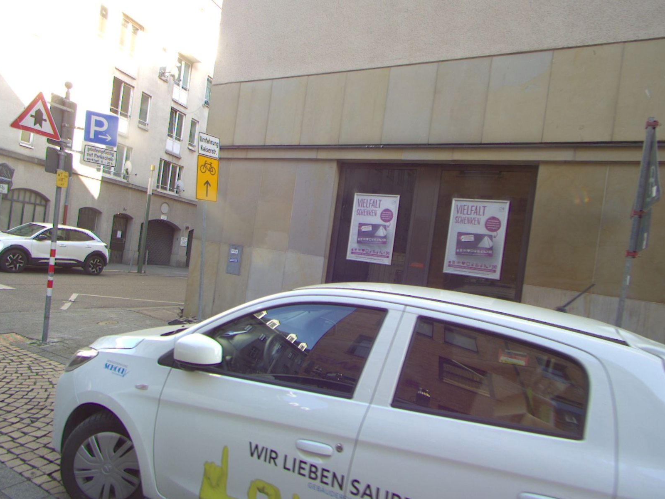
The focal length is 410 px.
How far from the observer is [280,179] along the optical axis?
5.96 metres

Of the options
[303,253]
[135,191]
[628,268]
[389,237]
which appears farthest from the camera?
[135,191]

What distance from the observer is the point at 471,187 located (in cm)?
495

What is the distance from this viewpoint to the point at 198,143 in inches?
229

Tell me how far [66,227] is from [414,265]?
16.1 metres

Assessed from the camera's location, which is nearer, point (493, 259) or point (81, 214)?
point (493, 259)

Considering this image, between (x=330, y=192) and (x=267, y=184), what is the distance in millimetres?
1049

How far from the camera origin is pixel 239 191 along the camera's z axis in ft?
20.4

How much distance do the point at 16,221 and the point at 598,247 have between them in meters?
17.7

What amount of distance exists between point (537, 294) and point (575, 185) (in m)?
1.15

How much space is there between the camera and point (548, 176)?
14.8ft

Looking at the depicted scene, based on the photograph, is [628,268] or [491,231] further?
[491,231]

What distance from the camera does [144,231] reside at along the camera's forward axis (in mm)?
17031

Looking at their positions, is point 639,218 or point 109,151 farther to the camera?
point 109,151

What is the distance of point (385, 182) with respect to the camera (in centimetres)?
544

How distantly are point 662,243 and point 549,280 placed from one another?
99 cm

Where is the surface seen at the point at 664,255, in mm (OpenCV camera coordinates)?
(3118, 63, 4042)

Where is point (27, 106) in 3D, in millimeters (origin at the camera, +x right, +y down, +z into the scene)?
(-3645, -1644, 4739)

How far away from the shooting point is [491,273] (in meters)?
4.80

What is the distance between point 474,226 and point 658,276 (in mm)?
1746

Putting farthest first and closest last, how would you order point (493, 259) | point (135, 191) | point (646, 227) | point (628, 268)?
point (135, 191) > point (493, 259) > point (628, 268) > point (646, 227)

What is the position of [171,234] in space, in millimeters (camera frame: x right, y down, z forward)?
(-8910, -819, 22296)

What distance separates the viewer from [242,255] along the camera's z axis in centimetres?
615
